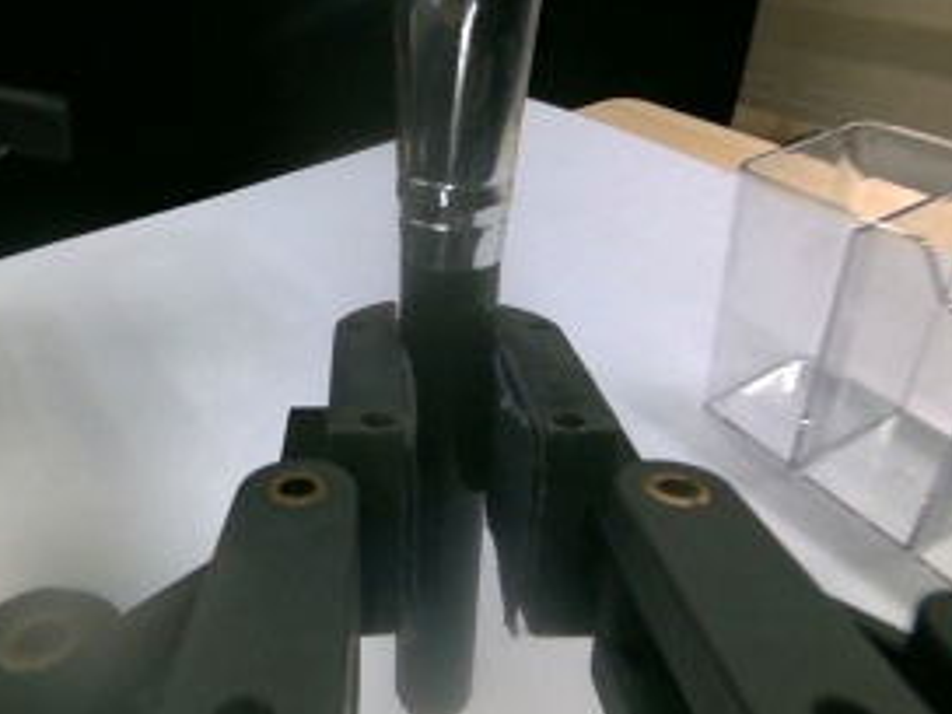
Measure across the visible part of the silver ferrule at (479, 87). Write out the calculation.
Actual size ~ 1.2 cm
Edge pixels: (397, 87), (526, 87)
Apparent size = 526 - 397 = 129 px
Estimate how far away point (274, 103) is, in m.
0.869
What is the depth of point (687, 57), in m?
1.155
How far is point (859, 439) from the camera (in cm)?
23.1
